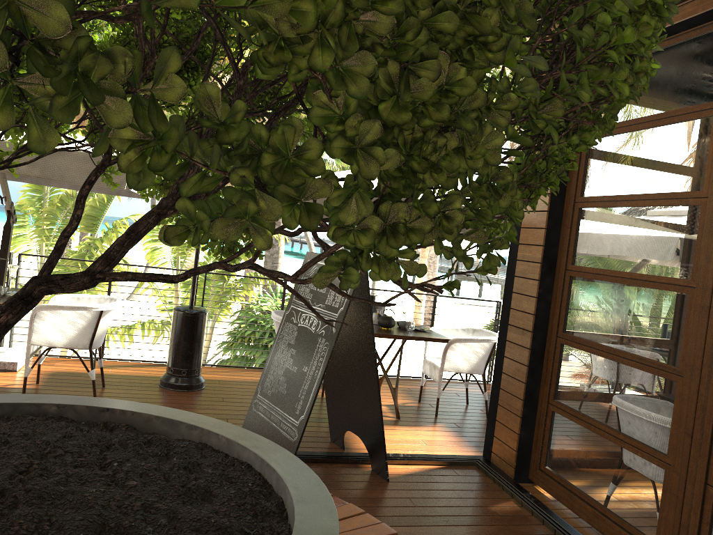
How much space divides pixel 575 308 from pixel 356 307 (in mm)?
1413

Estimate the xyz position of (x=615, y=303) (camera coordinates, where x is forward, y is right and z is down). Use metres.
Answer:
(3.63, 1.52, 0.28)

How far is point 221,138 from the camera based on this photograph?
42cm

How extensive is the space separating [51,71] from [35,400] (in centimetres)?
211

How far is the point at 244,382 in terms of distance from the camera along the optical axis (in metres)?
6.04

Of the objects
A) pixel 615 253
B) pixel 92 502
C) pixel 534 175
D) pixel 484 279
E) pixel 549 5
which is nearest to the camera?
pixel 549 5

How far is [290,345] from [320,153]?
376 centimetres

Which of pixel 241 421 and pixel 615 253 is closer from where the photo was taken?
pixel 615 253

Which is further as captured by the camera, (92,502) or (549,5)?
(92,502)

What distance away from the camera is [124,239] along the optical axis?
4.33 ft

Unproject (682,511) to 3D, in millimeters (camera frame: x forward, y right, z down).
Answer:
(2979, 1574, 1234)

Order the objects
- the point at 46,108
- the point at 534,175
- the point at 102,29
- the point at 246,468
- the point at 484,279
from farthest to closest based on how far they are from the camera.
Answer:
1. the point at 484,279
2. the point at 102,29
3. the point at 246,468
4. the point at 534,175
5. the point at 46,108

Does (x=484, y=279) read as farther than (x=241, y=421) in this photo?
Yes

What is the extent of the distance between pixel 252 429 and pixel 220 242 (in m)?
2.26

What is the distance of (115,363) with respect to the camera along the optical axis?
242 inches

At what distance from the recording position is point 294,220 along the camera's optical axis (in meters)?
0.53

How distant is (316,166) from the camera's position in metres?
0.44

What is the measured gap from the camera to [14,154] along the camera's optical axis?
7.18ft

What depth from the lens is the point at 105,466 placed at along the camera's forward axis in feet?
5.53

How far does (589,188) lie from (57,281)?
348 cm

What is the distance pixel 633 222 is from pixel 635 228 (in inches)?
1.6

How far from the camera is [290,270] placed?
6085 centimetres

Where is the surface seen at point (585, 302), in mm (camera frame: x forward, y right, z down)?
(3890, 1445, 296)
